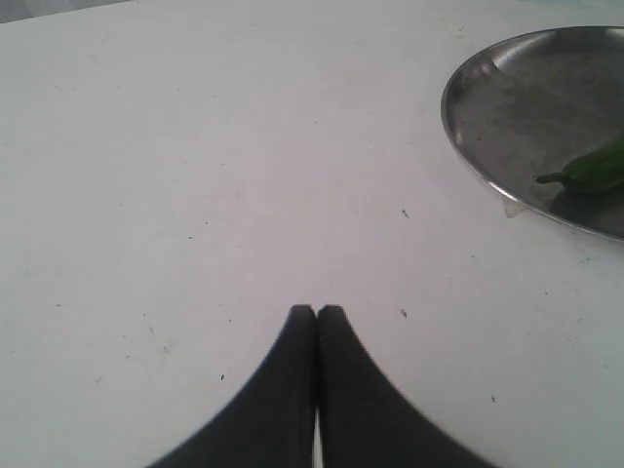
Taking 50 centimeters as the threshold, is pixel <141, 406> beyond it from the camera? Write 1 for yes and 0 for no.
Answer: 0
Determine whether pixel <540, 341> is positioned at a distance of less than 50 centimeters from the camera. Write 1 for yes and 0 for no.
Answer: 1
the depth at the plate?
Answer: 36.9 centimeters
